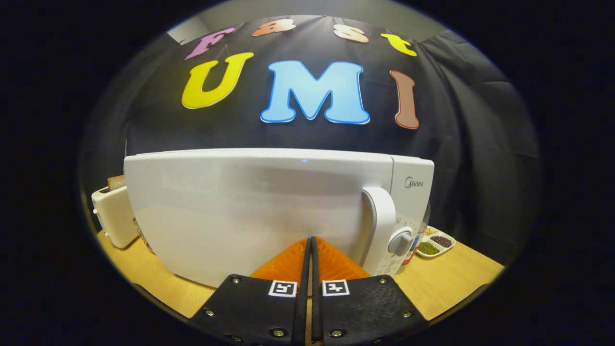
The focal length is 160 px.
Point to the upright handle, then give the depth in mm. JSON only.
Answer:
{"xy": [379, 226], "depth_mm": 108}

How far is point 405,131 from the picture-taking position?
491 mm

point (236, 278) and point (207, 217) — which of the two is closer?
point (236, 278)

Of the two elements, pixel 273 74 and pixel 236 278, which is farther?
pixel 273 74

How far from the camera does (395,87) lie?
0.46 m

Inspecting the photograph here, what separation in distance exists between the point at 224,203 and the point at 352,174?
11.4cm

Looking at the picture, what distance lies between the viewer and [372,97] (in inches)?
17.75

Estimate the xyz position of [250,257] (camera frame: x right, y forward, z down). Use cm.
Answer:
(-6.3, 13.3, 9.1)

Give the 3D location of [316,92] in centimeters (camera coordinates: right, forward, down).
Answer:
(1.6, 43.0, -31.7)

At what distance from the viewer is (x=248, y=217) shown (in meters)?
0.13

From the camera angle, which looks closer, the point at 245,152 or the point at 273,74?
the point at 245,152

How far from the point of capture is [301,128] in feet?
1.47

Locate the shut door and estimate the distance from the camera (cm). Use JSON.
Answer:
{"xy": [239, 216], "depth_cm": 12.5}

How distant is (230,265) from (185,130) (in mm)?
568

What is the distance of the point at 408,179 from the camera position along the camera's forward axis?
0.14 meters

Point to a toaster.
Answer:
(112, 216)

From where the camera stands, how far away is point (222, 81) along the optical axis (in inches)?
15.62

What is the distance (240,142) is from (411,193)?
471mm

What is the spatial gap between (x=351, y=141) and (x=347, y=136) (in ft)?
0.07

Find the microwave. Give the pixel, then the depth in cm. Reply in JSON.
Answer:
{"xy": [269, 211], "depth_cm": 12.7}

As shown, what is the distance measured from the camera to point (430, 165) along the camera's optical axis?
5.43 inches

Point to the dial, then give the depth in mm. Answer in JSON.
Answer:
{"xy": [400, 241], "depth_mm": 145}
